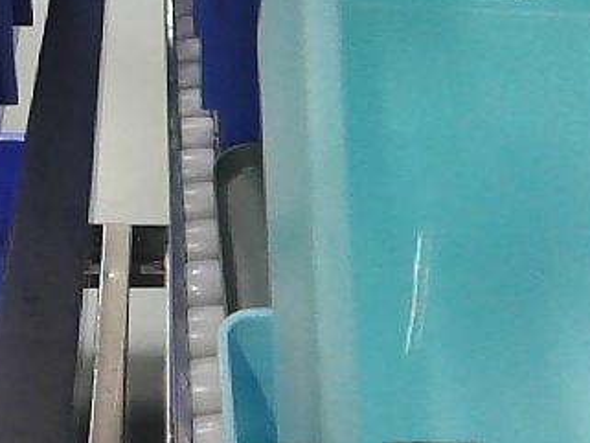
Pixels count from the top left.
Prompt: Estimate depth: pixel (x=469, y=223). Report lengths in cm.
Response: 21.8 centimetres

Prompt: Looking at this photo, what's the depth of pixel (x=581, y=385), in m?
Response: 0.209 metres

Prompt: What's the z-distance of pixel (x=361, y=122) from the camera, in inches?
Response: 9.1 inches

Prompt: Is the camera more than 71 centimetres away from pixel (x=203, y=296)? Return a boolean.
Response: false

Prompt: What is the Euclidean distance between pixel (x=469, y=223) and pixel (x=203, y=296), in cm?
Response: 25.9 centimetres

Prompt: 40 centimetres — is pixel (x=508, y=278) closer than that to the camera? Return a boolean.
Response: true

